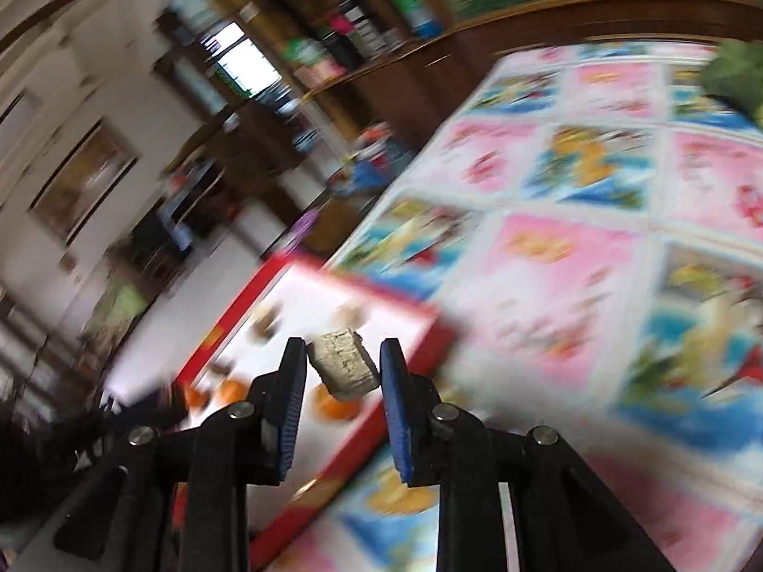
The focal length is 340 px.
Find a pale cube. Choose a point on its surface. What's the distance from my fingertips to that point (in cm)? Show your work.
Where the fingertips would meet: at (343, 357), depth ≈ 12.9 cm
Pale cube: at (343, 364), depth ≈ 11.7 cm
Forward = object depth - fingertip depth = 11.7 - 12.9 = -1.2 cm
Right of the fingertips ≈ 0.0 cm
Down from the fingertips ≈ -0.1 cm
Straight-line distance = √(forward² + right² + down²) = √((-1.2)² + 0.0² + (-0.1)²) = 1.2 cm
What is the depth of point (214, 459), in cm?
6.1
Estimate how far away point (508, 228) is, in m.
0.263
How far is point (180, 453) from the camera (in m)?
0.068
